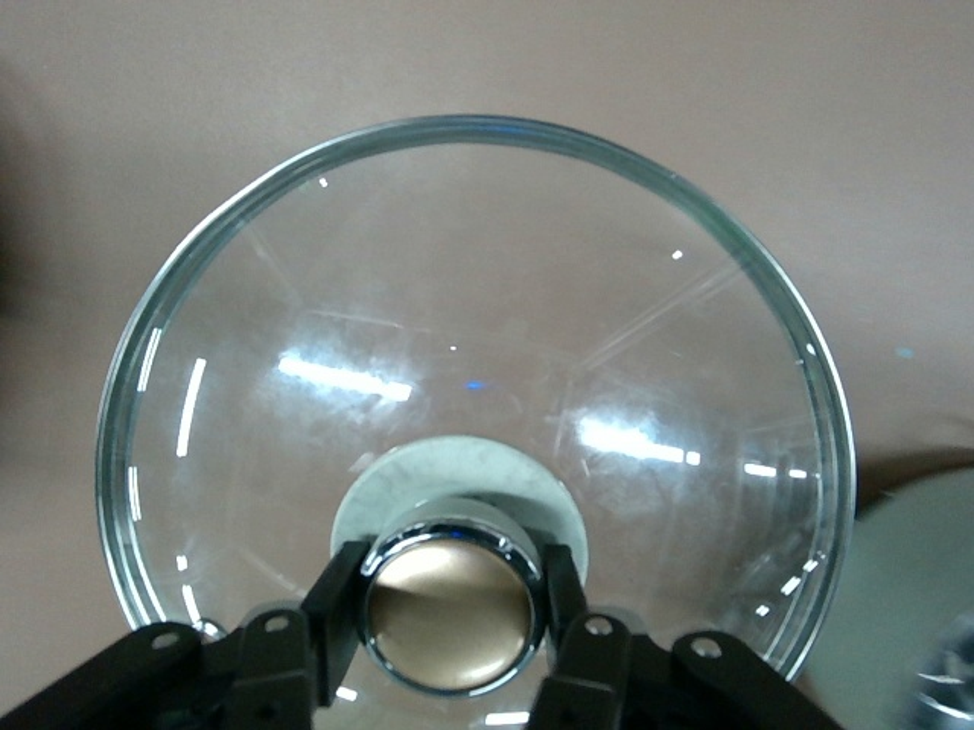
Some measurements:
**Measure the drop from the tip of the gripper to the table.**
around 285 mm

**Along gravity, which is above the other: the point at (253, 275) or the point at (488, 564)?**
the point at (488, 564)

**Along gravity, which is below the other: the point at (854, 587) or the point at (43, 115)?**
the point at (43, 115)

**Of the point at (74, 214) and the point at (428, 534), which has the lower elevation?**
the point at (74, 214)

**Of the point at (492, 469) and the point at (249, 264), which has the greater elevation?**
the point at (492, 469)

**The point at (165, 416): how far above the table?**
around 250 mm

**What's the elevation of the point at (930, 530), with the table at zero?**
around 71 mm

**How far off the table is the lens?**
around 427 mm

